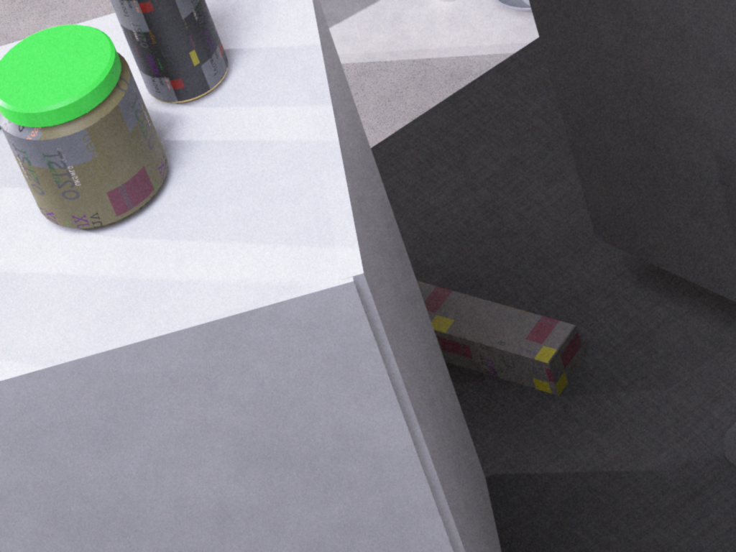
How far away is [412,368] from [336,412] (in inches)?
4.29

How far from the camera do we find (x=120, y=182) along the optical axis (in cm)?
162.6

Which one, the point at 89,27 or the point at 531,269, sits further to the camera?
the point at 531,269

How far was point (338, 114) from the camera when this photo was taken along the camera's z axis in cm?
170.6

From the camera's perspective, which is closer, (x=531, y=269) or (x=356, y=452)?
(x=356, y=452)

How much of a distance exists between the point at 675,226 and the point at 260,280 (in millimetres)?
567

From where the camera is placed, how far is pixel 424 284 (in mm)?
2243

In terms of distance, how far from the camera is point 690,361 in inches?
85.16

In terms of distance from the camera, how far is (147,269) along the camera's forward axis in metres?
1.612

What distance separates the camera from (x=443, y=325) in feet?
7.232

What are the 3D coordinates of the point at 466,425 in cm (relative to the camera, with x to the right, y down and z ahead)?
(7.4, 11.1, 208.9)

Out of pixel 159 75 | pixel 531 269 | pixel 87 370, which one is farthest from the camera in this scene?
pixel 531 269

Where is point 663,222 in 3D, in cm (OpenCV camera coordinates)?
(21.9, -4.0, 207.5)

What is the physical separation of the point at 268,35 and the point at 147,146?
0.470 ft

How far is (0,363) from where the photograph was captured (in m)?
1.588

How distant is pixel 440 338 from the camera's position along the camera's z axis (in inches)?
86.97

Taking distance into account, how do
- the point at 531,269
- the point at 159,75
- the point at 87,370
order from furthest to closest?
1. the point at 531,269
2. the point at 159,75
3. the point at 87,370

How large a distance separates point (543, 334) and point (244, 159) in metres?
0.563

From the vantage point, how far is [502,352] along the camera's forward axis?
2173 mm

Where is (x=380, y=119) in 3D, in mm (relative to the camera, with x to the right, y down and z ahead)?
(15, -190, 3412)

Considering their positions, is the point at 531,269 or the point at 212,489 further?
the point at 531,269

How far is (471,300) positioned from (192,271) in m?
0.642

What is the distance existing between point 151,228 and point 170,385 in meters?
0.100
